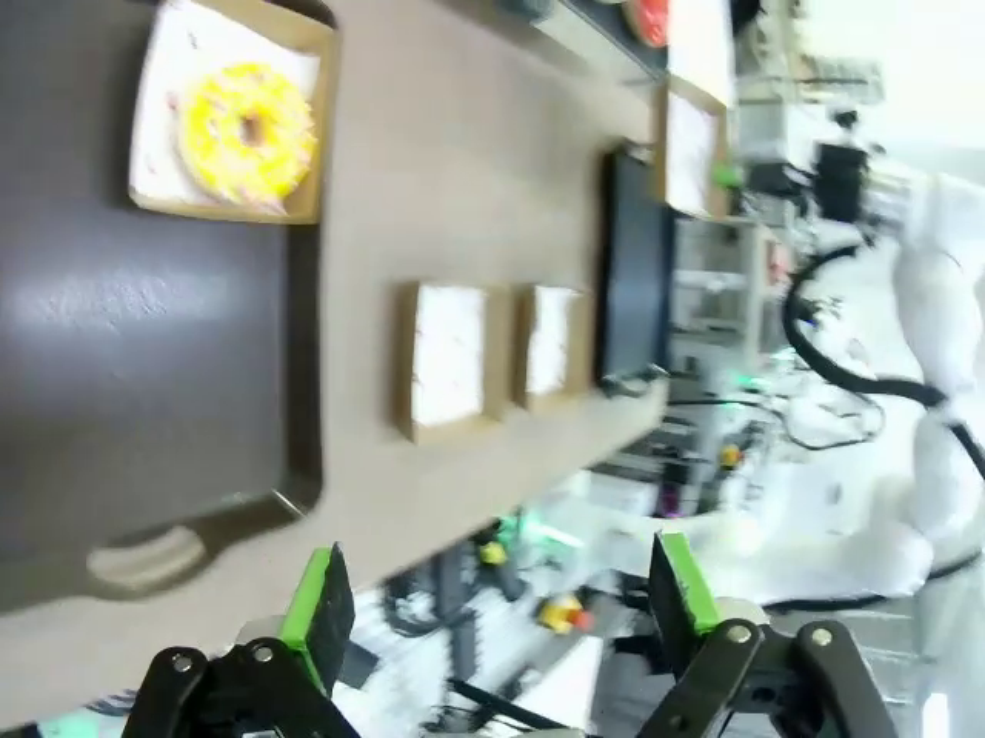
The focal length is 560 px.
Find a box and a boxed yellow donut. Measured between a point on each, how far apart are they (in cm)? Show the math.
Box: pixel (450, 345), depth ≈ 53.3 cm
Boxed yellow donut: pixel (231, 139), depth ≈ 28.7 cm
Gap in the image plane ≈ 16.1 cm
Depth gap = 53.3 - 28.7 = 24.6 cm
Total distance = sqrt(gap in the image plane^2 + depth gap^2) = sqrt(16.1^2 + 24.6^2) = 29.4 cm
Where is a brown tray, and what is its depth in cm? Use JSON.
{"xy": [159, 334], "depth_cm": 30.3}
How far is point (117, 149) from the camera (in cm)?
25.9
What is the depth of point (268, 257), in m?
0.361
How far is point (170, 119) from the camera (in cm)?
27.6
